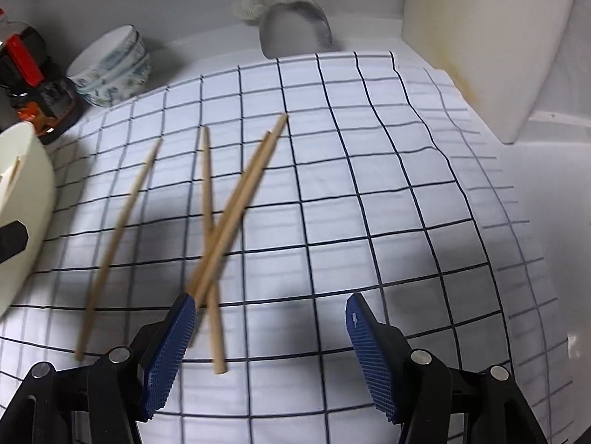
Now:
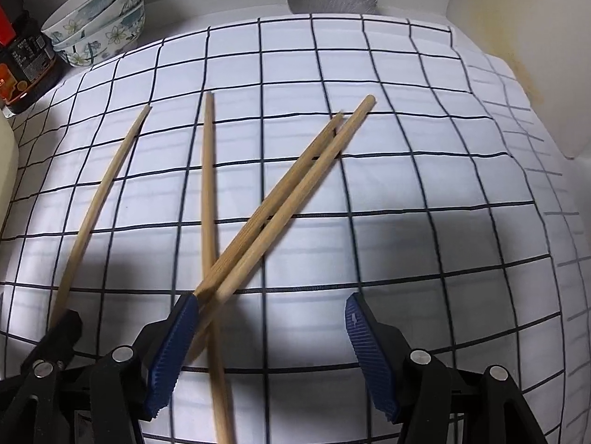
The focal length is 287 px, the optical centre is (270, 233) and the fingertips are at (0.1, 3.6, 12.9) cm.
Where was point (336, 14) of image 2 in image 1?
[297, 56]
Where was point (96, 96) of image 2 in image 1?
[118, 131]
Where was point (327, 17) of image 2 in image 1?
[290, 59]
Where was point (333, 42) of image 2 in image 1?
[295, 80]
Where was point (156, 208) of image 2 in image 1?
[171, 207]
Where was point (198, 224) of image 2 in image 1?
[200, 215]
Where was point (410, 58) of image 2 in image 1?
[355, 85]
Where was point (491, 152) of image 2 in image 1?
[417, 148]
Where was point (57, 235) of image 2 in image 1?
[96, 231]
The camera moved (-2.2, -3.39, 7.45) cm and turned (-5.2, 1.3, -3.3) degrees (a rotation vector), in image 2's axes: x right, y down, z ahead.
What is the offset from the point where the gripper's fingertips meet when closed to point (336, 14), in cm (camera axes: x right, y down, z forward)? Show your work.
Match in image 1: (297, 56)
Lens distortion: too large to triangulate
Depth by eye ~ 20.3 cm
Right of the camera ~ 6.1 cm
Down from the camera ~ -20.2 cm
From the fingertips = (right, down, depth) - fingertips = (6.1, -20.2, 20.3) - (0.1, 3.6, 12.9) = (6.0, -23.8, 7.4) cm
Between the fingers? no
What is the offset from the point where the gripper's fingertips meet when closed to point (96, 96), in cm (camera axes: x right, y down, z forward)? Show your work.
Match in image 1: (118, 131)
Lens distortion: too large to triangulate
Depth by eye ~ 21.5 cm
Right of the camera ~ -16.7 cm
Down from the camera ~ -13.1 cm
From the fingertips = (right, down, depth) - fingertips = (-16.7, -13.1, 21.5) - (0.1, 3.6, 12.9) = (-16.8, -16.7, 8.6) cm
Between the fingers? no
